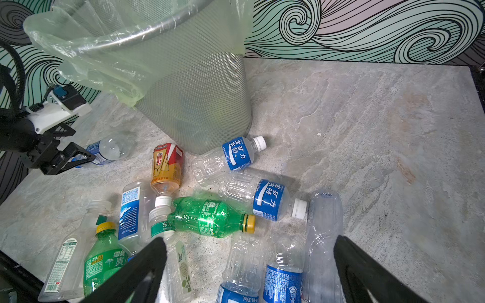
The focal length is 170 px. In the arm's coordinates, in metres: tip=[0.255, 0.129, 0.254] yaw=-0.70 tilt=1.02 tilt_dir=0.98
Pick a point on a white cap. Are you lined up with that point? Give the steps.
White cap: pixel (298, 213)
Going straight down, the gripper lands at: (270, 255)
Gap right in the image ≈ 0.055 m
Gap up in the image ≈ 0.056 m
Image right, in the arm's axes = (cos(yaw), sin(yaw)) = (cos(-0.70), sin(-0.70)) = (0.765, -0.644)
Image up, in the arm's axes = (-sin(yaw), cos(yaw)) = (0.644, 0.765)
Move = gap right × image right + gap up × image up = 0.055 × (0.765, -0.644) + 0.056 × (0.644, 0.765) = (0.078, 0.007) m
New position = tip + move = (0.255, 0.129) + (0.078, 0.007) = (0.333, 0.136) m
Length of the move = √(0.078² + 0.007²) = 0.078 m
Lined up (within 0.02 m)? 0.078 ≥ 0.02, so no
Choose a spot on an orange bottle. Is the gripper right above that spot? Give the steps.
Orange bottle: pixel (167, 153)
Going straight down, the gripper lands at: (270, 255)
Gap right in the image ≈ -0.216 m
Gap up in the image ≈ 0.187 m
Image right, in the arm's axes = (cos(yaw), sin(yaw)) = (cos(-0.70), sin(-0.70)) = (0.765, -0.644)
Image up, in the arm's axes = (-sin(yaw), cos(yaw)) = (0.644, 0.765)
Move = gap right × image right + gap up × image up = -0.216 × (0.765, -0.644) + 0.187 × (0.644, 0.765) = (-0.045, 0.282) m
New position = tip + move = (0.255, 0.129) + (-0.045, 0.282) = (0.210, 0.411) m
Length of the move = √((-0.045)² + 0.282²) = 0.286 m
Lined up (within 0.02 m)? 0.286 ≥ 0.02, so no
